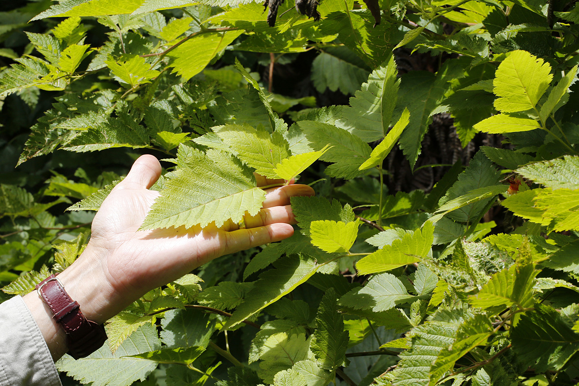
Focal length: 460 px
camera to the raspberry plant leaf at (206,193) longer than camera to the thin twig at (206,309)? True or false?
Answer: false
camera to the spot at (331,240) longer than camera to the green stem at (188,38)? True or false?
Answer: false
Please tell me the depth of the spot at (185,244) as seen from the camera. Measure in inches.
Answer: approximately 14.6 in
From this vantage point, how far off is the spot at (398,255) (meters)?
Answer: approximately 0.294 m
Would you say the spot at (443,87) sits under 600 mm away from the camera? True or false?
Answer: true
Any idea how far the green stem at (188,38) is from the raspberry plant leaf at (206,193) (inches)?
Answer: approximately 6.8 in
